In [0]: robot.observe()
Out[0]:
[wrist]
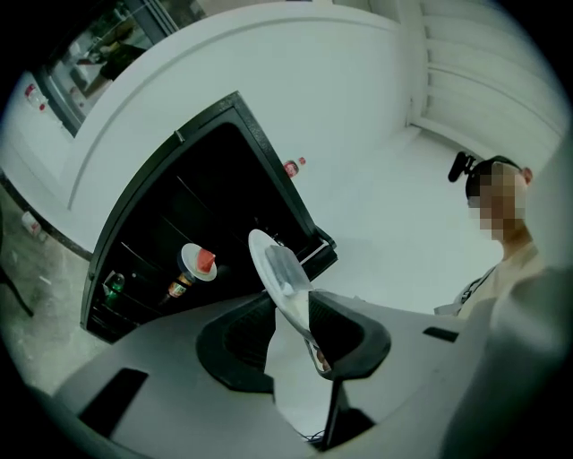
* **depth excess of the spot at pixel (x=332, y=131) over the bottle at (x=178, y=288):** 224 millimetres
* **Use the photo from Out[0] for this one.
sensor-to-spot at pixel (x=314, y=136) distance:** 596 millimetres
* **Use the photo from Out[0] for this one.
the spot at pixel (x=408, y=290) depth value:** 471 millimetres
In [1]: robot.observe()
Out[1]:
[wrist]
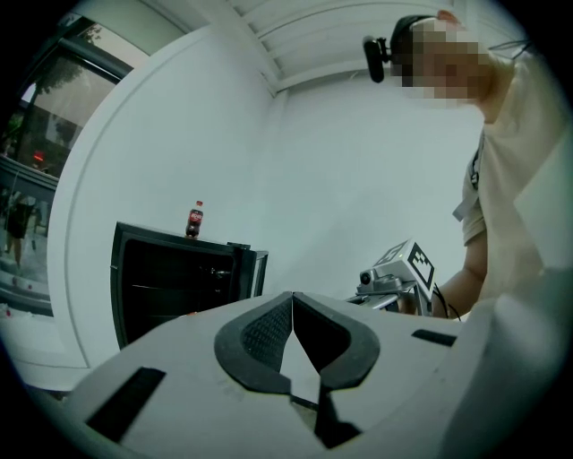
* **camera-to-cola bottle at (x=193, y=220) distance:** 511 millimetres
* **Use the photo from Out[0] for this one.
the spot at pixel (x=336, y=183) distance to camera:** 848 millimetres
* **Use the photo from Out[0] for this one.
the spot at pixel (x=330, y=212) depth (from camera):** 808 millimetres
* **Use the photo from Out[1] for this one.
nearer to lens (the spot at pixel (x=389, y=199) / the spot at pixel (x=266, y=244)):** the spot at pixel (x=389, y=199)
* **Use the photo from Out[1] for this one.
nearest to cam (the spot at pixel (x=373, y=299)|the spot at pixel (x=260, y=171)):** the spot at pixel (x=373, y=299)
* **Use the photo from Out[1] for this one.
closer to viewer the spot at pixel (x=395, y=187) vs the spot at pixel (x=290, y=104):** the spot at pixel (x=395, y=187)
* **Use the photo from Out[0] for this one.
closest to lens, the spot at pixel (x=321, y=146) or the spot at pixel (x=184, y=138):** the spot at pixel (x=184, y=138)
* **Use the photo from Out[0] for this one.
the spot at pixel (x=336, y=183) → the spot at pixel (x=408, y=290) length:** 741 millimetres
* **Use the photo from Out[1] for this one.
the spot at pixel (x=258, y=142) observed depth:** 1020 millimetres
